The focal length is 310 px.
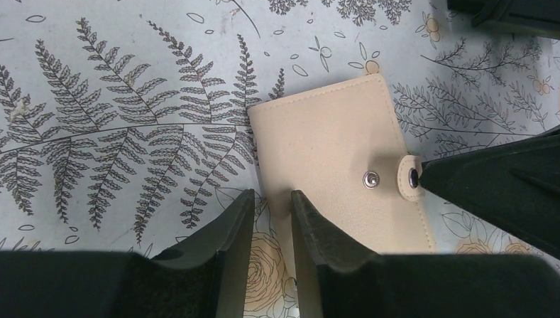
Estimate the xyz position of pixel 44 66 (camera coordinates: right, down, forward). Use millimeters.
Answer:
(-101, -39, 128)

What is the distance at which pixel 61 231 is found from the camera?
126mm

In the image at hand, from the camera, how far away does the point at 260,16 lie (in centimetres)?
16.3

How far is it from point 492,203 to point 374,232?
5.3cm

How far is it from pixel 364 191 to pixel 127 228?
11.3 cm

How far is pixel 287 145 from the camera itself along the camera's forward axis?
149mm

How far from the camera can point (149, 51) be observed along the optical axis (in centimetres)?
14.3

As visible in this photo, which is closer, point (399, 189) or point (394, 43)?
point (399, 189)

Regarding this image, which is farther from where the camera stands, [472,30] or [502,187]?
[472,30]

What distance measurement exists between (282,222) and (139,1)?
0.126 meters

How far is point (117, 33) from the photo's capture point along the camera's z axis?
13.9cm

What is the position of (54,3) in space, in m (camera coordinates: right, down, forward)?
(-0.099, -0.068, 0.131)

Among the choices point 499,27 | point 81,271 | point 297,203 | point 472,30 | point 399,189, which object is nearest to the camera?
point 81,271

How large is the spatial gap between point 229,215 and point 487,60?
0.220m

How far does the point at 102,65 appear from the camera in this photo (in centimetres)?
13.6

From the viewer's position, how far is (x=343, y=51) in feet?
0.585

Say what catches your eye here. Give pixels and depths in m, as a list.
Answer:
- card holder (336,162): 0.152 m
- tablecloth (116,92): 0.137 m

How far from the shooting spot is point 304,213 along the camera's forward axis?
0.364 feet
